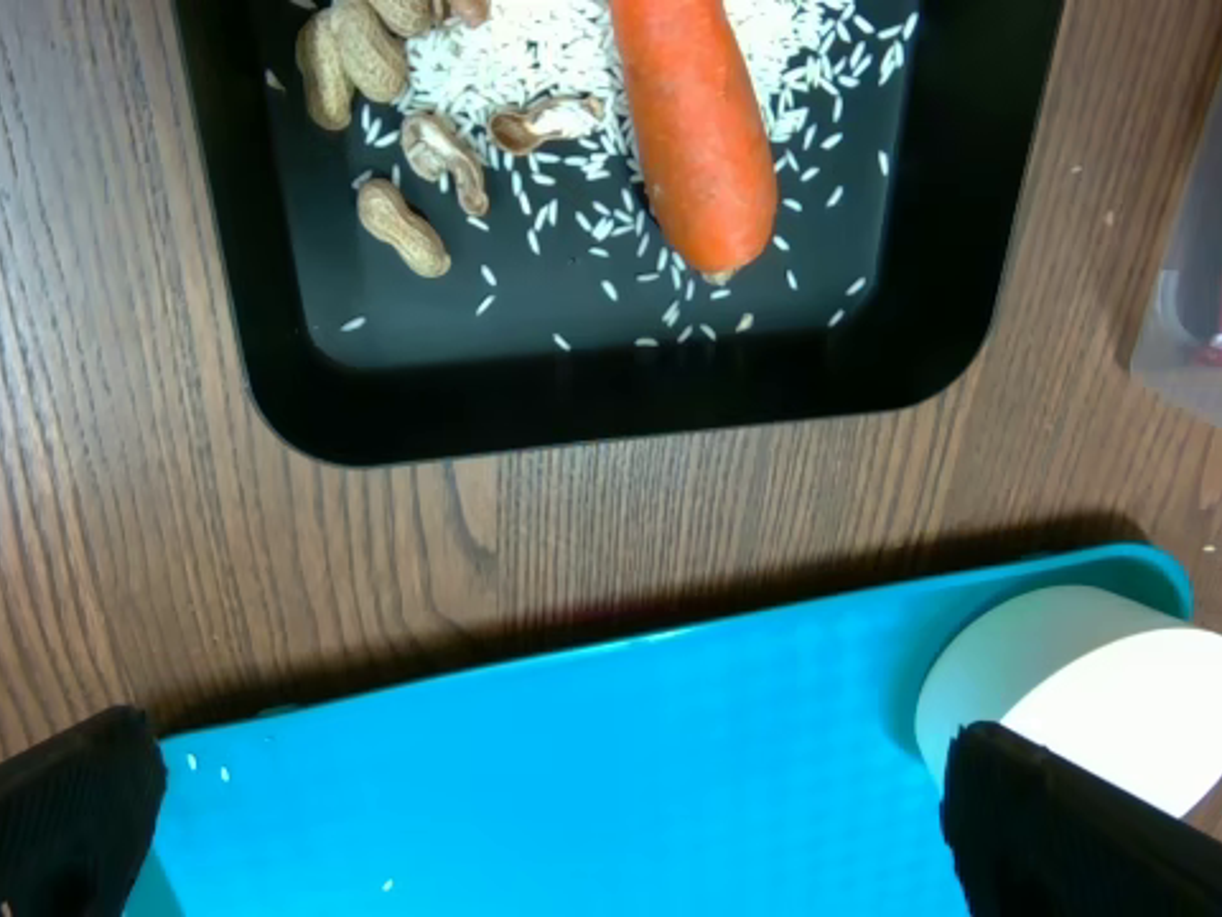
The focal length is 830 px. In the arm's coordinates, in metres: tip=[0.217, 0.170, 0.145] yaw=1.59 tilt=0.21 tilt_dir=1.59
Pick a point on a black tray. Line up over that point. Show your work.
Black tray: pixel (446, 383)
Where the gripper would land: (438, 347)
Gap right in the picture ≈ 0.002 m
Gap up in the picture ≈ -0.010 m
Picture right, in the arm's axes = (cos(yaw), sin(yaw)) = (cos(1.59), sin(1.59)) = (-0.019, 1.000)
Picture up, in the arm's axes = (-sin(yaw), cos(yaw)) = (-1.000, -0.019)
Move = gap right · picture right + gap up · picture up = 0.002 · (-0.019, 1.000) + (-0.010) · (-1.000, -0.019) = (0.010, 0.002) m
Target = tip + move = (0.217, 0.170) + (0.010, 0.002) = (0.227, 0.172) m
Distance to move = √(0.010² + 0.002²) = 0.010 m
Already lined up (within 0.02 m)? 0.010 < 0.02, so yes
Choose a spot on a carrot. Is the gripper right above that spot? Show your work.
Carrot: pixel (696, 113)
Where the gripper would land: (438, 347)
Gap right in the picture ≈ 0.059 m
Gap up in the picture ≈ 0.061 m
Picture right, in the arm's axes = (cos(yaw), sin(yaw)) = (cos(1.59), sin(1.59)) = (-0.019, 1.000)
Picture up, in the arm's axes = (-sin(yaw), cos(yaw)) = (-1.000, -0.019)
Move = gap right · picture right + gap up · picture up = 0.059 · (-0.019, 1.000) + 0.061 · (-1.000, -0.019) = (-0.062, 0.058) m
Target = tip + move = (0.217, 0.170) + (-0.062, 0.058) = (0.155, 0.228) m
Distance to move = √((-0.062)² + 0.058²) = 0.085 m
Lined up (within 0.02 m)? 0.085 ≥ 0.02, so no
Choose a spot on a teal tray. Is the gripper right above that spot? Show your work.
Teal tray: pixel (673, 773)
Where the gripper would land: (438, 347)
Gap right in the picture ≈ 0.082 m
Gap up in the picture ≈ -0.179 m
Picture right, in the arm's axes = (cos(yaw), sin(yaw)) = (cos(1.59), sin(1.59)) = (-0.019, 1.000)
Picture up, in the arm's axes = (-sin(yaw), cos(yaw)) = (-1.000, -0.019)
Move = gap right · picture right + gap up · picture up = 0.082 · (-0.019, 1.000) + (-0.179) · (-1.000, -0.019) = (0.177, 0.085) m
Target = tip + move = (0.217, 0.170) + (0.177, 0.085) = (0.394, 0.255) m
Distance to move = √(0.177² + 0.085²) = 0.196 m
Lined up (within 0.02 m)? 0.196 ≥ 0.02, so no
